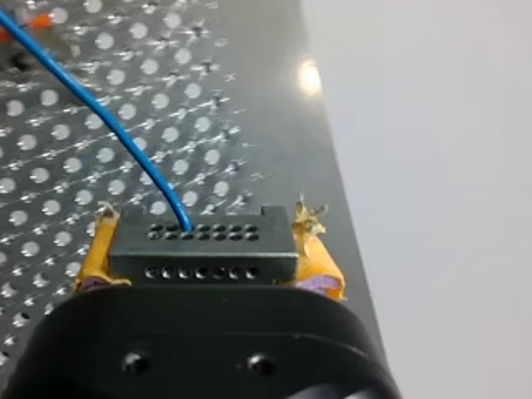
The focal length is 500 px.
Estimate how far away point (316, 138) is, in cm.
29.7
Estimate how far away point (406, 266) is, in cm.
32.6
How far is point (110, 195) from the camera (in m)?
0.29
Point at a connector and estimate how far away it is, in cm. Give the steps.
Location: (200, 258)
Edges: (110, 247), (294, 244)
Span in pixels = √((294 - 110)² + (247 - 244)²) = 184 px
Real span ≈ 4.4 cm
Distance from the camera = focal length × real span / span in pixels = 500 × 4.4 / 184 = 12.0 cm
